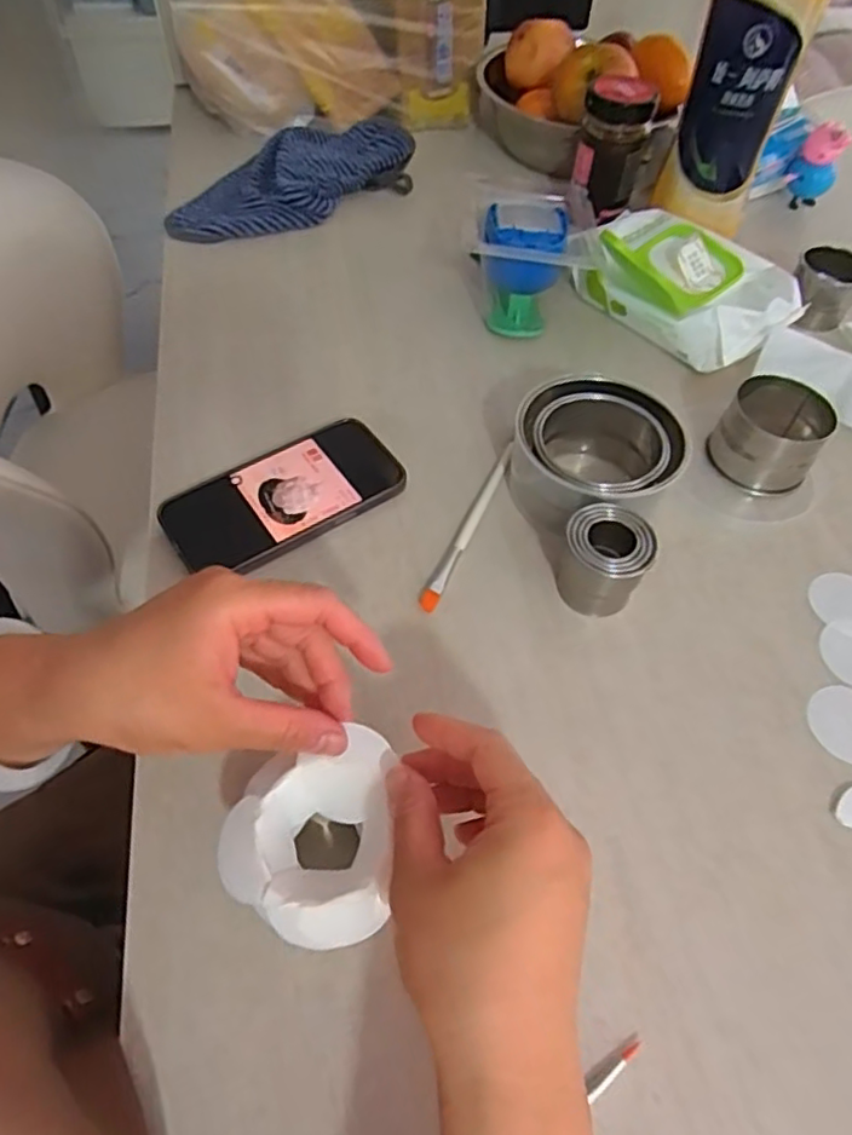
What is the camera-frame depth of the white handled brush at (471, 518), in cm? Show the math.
Edges: (510, 442), (423, 610)
Actual size across the line of sight ≈ 13.0 cm
Size in pixels = sqrt((510 - 423)^2 + (610 - 442)^2) = 189 px
Focal length ≈ 720 px
Depth = focal length * actual size / size in pixels = 720 * 13.0 / 189 = 49.5 cm
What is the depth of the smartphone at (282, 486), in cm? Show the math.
Edges: (176, 555), (388, 449)
Actual size across the line of sight ≈ 16.2 cm
Size in pixels = sqrt((388 - 176)^2 + (555 - 449)^2) = 237 px
Depth = focal length * actual size / size in pixels = 720 * 16.2 / 237 = 49.2 cm
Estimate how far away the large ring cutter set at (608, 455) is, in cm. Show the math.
Edges: (509, 455), (686, 455)
Actual size across the line of sight ≈ 12.2 cm
Size in pixels = 686 - 509 = 177 px
Depth = focal length * actual size / size in pixels = 720 * 12.2 / 177 = 49.6 cm
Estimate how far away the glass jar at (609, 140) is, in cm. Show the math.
Edges: (624, 76), (599, 222)
Actual size across the line of sight ≈ 14.0 cm
Size in pixels = sqrt((624 - 599)^2 + (222 - 76)^2) = 148 px
Depth = focal length * actual size / size in pixels = 720 * 14.0 / 148 = 68.1 cm
